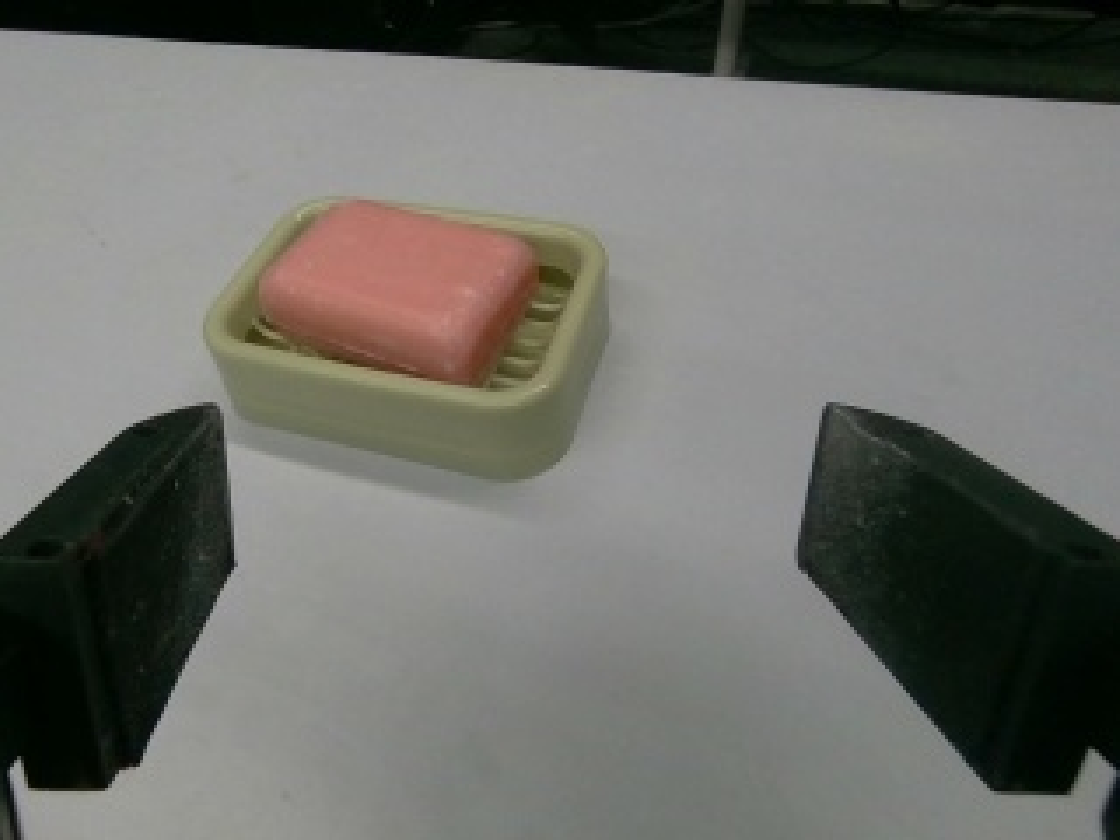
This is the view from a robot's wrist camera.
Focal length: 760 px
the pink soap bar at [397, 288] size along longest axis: 0.078 m
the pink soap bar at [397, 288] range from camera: 0.227 m
